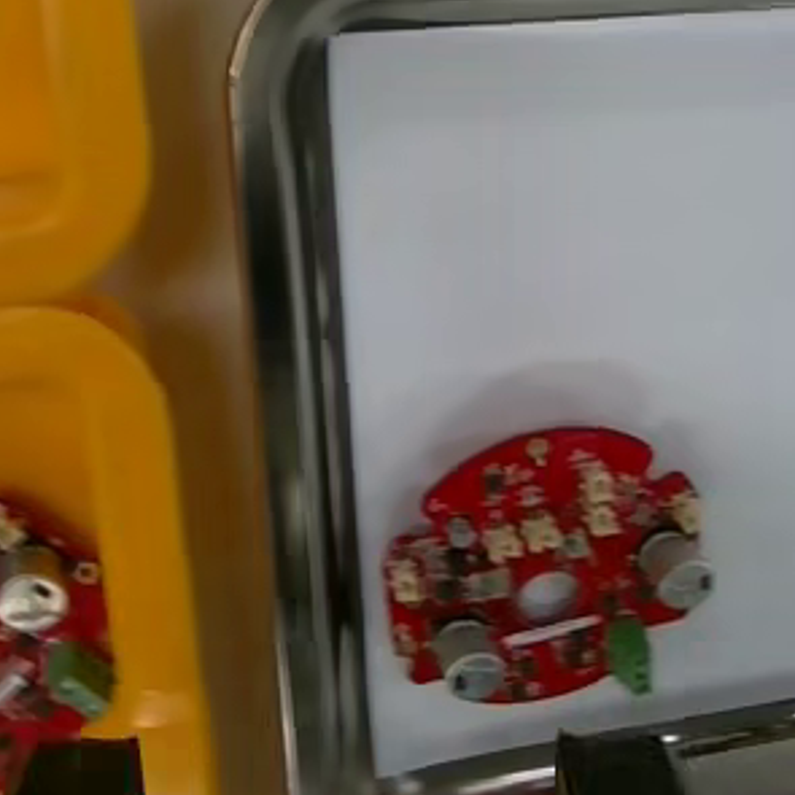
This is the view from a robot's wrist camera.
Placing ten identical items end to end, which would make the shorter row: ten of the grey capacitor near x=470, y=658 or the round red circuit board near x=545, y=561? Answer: the grey capacitor
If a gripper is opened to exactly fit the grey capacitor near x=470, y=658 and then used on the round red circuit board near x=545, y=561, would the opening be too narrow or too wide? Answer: too narrow
